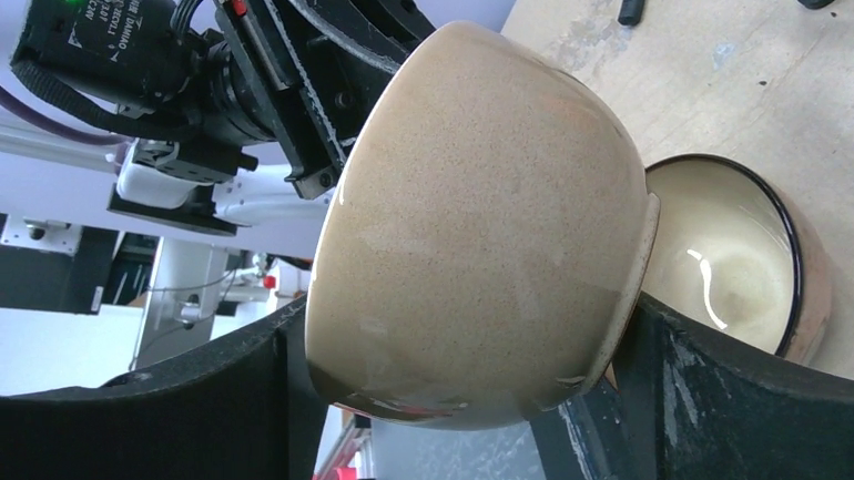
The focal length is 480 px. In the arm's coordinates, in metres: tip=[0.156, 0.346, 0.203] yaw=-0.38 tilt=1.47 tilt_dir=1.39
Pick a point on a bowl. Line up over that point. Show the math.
Bowl: at (485, 246)
Going straight down, the gripper lands at: (827, 350)
Offset right in the picture ~ 0.051 m (measured parallel to the ground, though from here the point appears left of the landing spot)
Offset up in the picture ~ -0.012 m (measured parallel to the ground, though from here the point appears above the landing spot)
Picture right, in the arm's axes = (cos(yaw), sin(yaw)) = (cos(-0.38), sin(-0.38)) = (0.929, -0.371)
Picture up, in the arm's axes = (-sin(yaw), cos(yaw)) = (0.371, 0.929)
Move = offset right * picture right + offset up * picture up = 0.051 * (0.929, -0.371) + (-0.012) * (0.371, 0.929) = (0.043, -0.030) m
Goal = tip + move = (0.156, 0.346) + (0.043, -0.030) = (0.199, 0.316) m
Length of the move = sqrt(0.043**2 + (-0.030)**2) = 0.052 m
Lined up before the move (within 0.02 m)? 0.052 >= 0.02, so no
